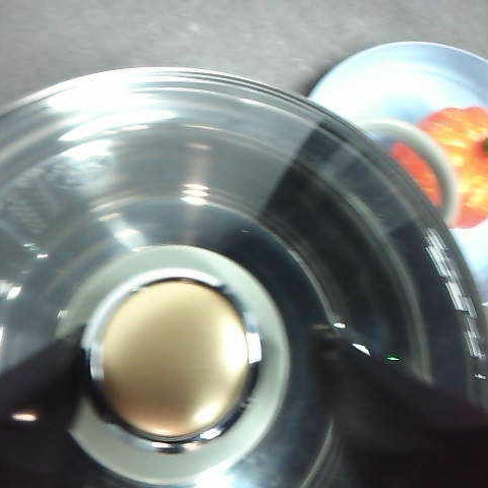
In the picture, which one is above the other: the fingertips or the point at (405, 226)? the point at (405, 226)
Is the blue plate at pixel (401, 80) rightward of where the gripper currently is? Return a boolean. true
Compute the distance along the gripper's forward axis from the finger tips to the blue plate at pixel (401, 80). 27.4 cm
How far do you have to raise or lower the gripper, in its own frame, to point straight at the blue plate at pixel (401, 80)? 6.5 cm up
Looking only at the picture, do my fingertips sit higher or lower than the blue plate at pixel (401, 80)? lower
